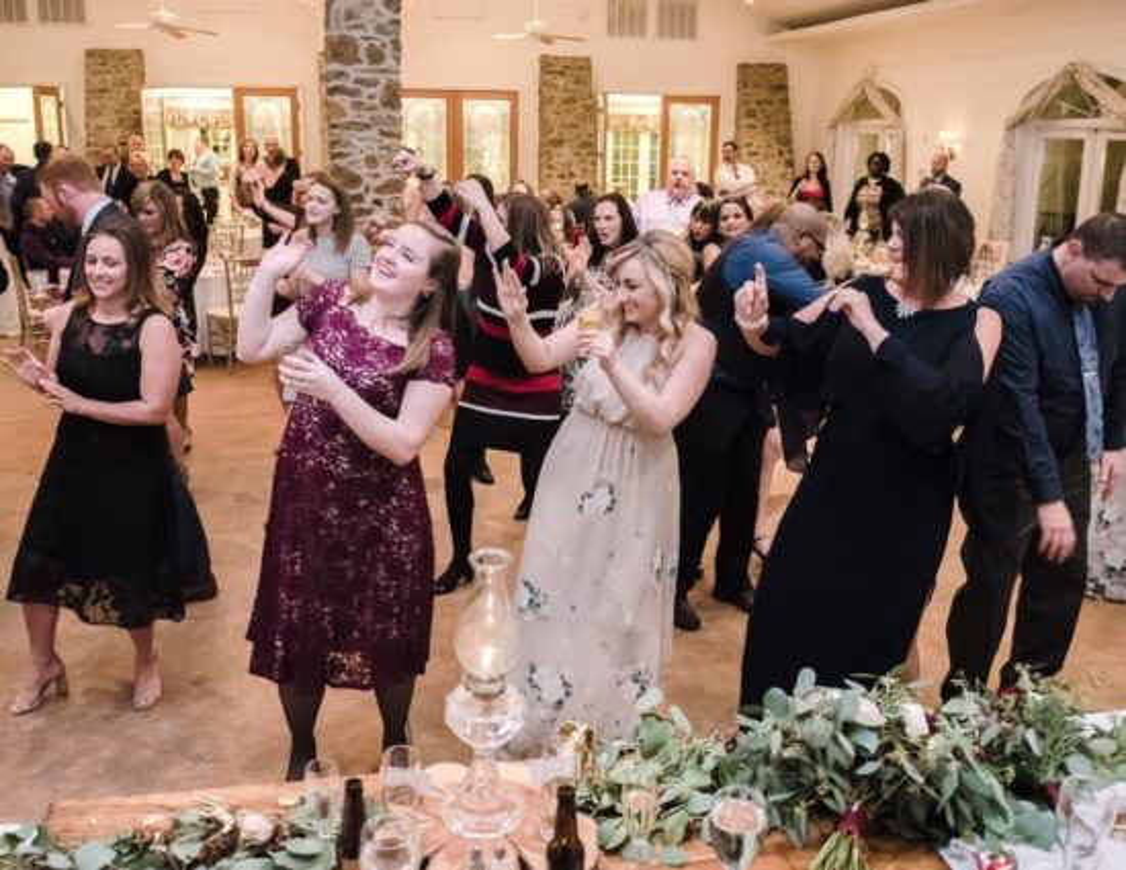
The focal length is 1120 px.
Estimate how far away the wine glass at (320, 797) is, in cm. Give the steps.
Edge pixels: (324, 757), (321, 836)
Real span ≈ 11.7 cm
Span in pixels = √((324 − 321)² + (836 − 757)²) = 79 px
Distance from the camera = focal length × real span ÷ span in pixels = 1120 × 11.7 ÷ 79 = 165.9 cm
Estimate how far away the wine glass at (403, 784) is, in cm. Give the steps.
Edge pixels: (406, 744), (406, 812)
Real span ≈ 10.1 cm
Span in pixels = 812 − 744 = 68 px
Distance from the camera = focal length × real span ÷ span in pixels = 1120 × 10.1 ÷ 68 = 166.4 cm
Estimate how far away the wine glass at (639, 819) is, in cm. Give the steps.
Edge pixels: (639, 762), (639, 862)
Real span ≈ 15.3 cm
Span in pixels = 862 − 762 = 100 px
Distance from the camera = focal length × real span ÷ span in pixels = 1120 × 15.3 ÷ 100 = 171.4 cm
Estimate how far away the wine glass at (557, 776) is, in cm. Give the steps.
Edge pixels: (562, 729), (546, 841)
Real span ≈ 17.2 cm
Span in pixels = √((562 − 546)² + (841 − 729)²) = 113 px
Distance from the camera = focal length × real span ÷ span in pixels = 1120 × 17.2 ÷ 113 = 170.5 cm
